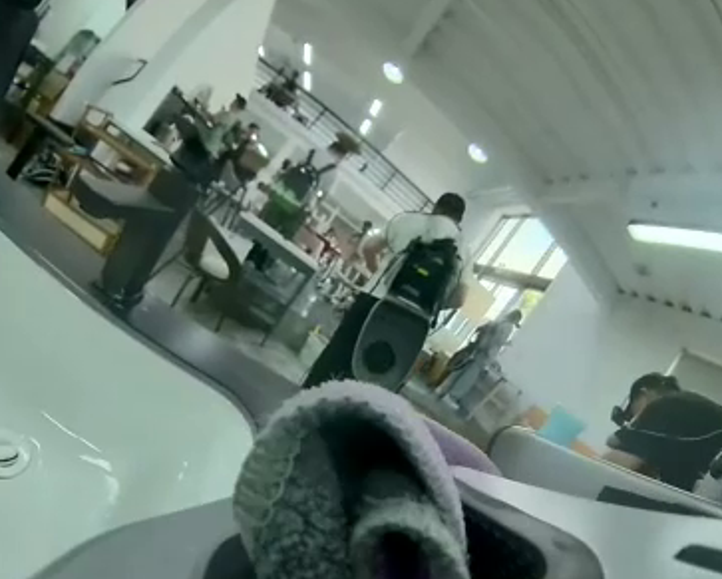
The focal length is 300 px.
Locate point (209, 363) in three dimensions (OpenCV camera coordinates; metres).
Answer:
(-0.175, 0.082, 0.324)

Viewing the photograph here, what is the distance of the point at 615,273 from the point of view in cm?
306.8

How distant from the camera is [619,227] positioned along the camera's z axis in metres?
2.406

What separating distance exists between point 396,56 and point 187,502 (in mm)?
3099

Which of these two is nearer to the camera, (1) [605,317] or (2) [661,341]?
(2) [661,341]

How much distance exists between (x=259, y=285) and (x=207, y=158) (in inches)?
84.93

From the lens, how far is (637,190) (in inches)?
70.28

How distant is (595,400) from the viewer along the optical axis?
9.294 ft

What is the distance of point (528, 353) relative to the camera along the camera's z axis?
13.083 feet

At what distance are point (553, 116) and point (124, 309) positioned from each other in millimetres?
2851

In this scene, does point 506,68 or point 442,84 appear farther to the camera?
point 442,84

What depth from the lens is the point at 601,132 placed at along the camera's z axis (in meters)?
1.753

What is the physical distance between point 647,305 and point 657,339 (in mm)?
494

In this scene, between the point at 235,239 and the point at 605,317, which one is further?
the point at 605,317

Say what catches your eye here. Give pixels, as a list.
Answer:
- folded grey-purple cloth (351, 538)

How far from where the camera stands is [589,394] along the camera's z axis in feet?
9.632

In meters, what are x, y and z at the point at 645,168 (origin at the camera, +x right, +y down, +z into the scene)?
(2.104, -0.980, 1.653)

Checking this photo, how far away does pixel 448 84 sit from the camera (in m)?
2.437
